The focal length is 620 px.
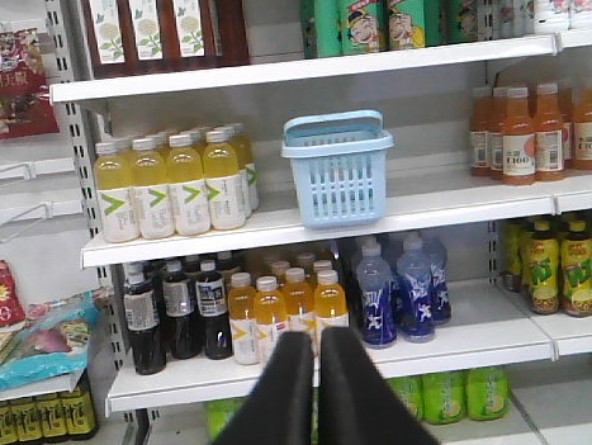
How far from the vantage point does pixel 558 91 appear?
4.416 feet

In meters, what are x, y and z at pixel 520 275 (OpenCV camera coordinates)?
(0.518, 0.123, 1.445)

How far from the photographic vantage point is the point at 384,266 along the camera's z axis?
1255 millimetres

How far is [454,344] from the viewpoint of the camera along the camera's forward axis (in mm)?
1273

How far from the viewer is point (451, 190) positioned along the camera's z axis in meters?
1.28

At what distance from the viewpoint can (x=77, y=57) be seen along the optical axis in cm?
139.4

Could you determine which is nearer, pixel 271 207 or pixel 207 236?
pixel 207 236

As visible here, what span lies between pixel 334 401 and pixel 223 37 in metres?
1.29

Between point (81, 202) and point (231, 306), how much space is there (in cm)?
45.5

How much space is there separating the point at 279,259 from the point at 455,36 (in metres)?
0.61

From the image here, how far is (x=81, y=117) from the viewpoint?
1422mm

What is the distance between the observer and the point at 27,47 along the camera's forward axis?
1.31 meters

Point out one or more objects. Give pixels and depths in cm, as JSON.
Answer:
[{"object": "basket", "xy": [337, 170], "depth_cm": 107.4}]

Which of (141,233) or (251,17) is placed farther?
(251,17)

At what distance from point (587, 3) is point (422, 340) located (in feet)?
2.36

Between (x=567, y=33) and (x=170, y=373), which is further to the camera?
(x=170, y=373)

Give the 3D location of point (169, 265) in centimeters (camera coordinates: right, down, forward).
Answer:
(-25.9, 8.8, 129.5)

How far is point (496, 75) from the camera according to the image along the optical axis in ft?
4.73
